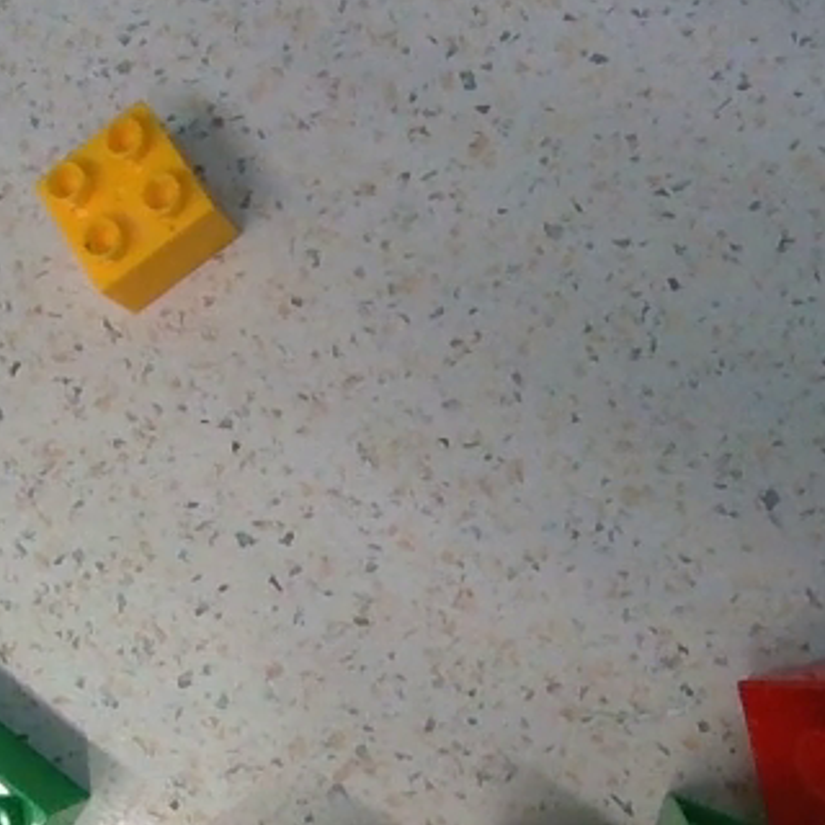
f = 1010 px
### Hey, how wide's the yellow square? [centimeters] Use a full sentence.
To grasp the yellow square, the gripper must open about 3.1 cm.

